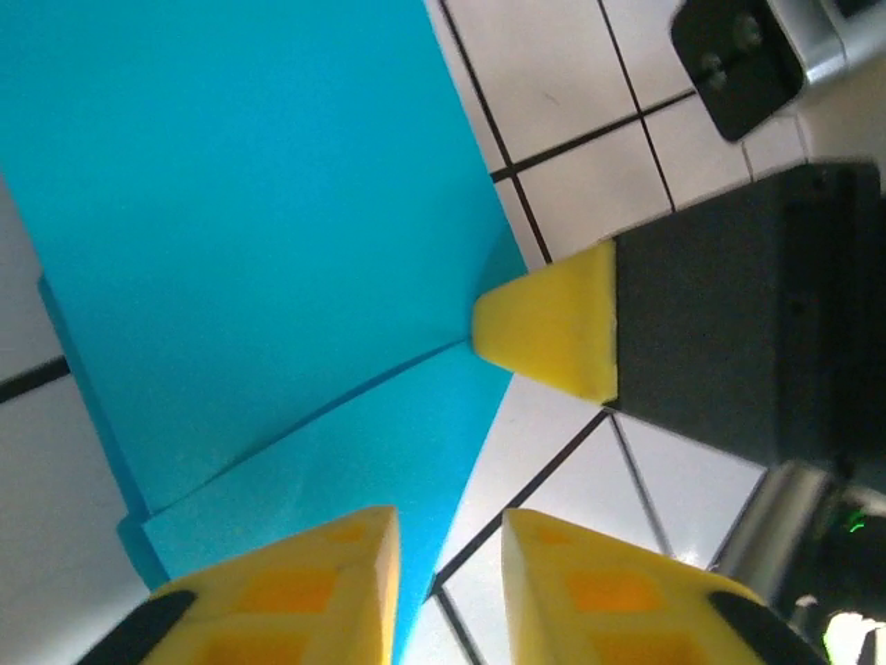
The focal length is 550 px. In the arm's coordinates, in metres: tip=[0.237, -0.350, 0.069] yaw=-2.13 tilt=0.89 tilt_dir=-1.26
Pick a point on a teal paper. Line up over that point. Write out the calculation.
Teal paper: pixel (402, 446)
Spot straight below the gripper: (307, 502)
Error right in the picture ≈ 0.029 m
Error up in the picture ≈ 0.014 m
Picture right, in the arm's axes = (cos(yaw), sin(yaw)) = (cos(-2.13), sin(-2.13)) = (-0.531, -0.848)
Picture up, in the arm's axes = (-sin(yaw), cos(yaw)) = (0.848, -0.531)
Move = error right × picture right + error up × picture up = 0.029 × (-0.531, -0.848) + 0.014 × (0.848, -0.531) = (-0.004, -0.032) m
New position = tip + move = (0.237, -0.350) + (-0.004, -0.032) = (0.233, -0.382) m
Length of the move = √((-0.004)² + (-0.032)²) = 0.032 m
Lined up before the move (within 0.02 m)? 0.032 ≥ 0.02, so no
